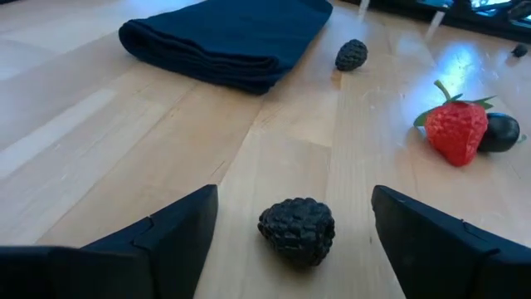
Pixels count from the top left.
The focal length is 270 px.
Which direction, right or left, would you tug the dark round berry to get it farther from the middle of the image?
right

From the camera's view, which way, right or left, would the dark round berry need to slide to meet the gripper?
left

